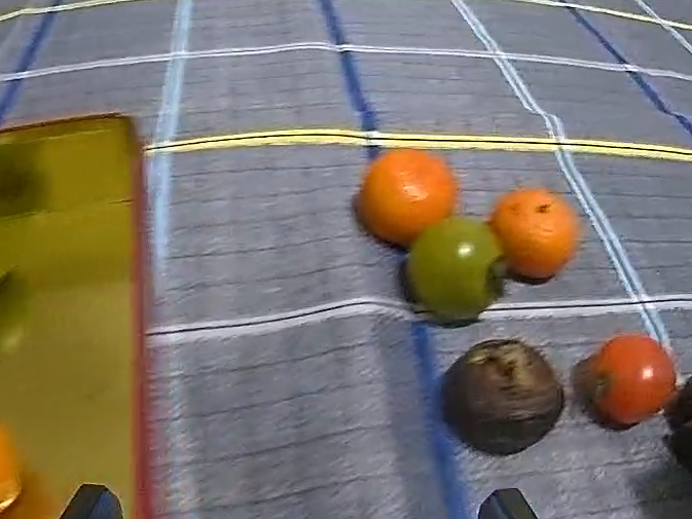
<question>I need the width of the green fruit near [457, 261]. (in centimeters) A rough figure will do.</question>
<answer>4 centimeters.</answer>
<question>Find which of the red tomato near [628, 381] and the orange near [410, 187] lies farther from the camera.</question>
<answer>The orange.</answer>
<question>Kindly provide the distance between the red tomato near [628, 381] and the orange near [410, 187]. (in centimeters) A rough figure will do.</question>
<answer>11 centimeters.</answer>
